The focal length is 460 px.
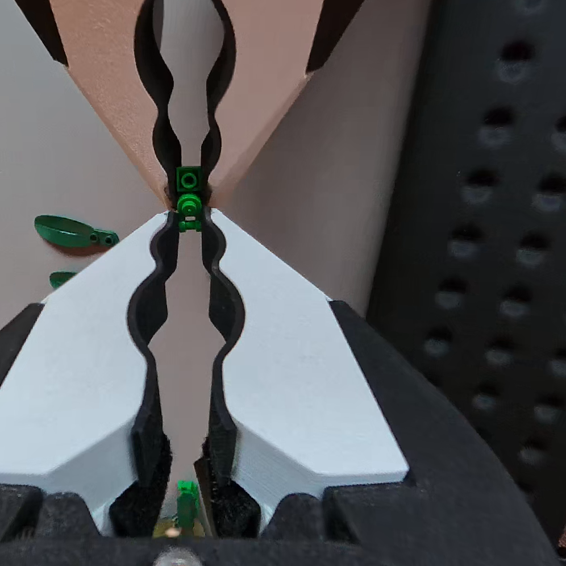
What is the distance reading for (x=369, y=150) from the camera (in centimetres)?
20.3

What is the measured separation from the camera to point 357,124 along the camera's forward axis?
0.199 m

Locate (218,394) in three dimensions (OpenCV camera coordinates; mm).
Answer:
(-12, 18, 76)

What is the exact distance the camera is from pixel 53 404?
2.73 inches

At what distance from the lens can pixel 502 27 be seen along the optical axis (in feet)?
0.554

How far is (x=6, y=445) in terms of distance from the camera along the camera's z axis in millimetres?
62

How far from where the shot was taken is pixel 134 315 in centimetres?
9.0

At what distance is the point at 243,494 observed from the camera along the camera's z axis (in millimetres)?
216

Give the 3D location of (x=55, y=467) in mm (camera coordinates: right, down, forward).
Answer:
(-33, 26, 61)

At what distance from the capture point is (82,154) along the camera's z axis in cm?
20.7

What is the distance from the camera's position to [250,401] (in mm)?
76

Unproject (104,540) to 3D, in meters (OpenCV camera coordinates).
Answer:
(-0.021, 0.030, 0.052)

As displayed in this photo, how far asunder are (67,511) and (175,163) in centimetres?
10.6
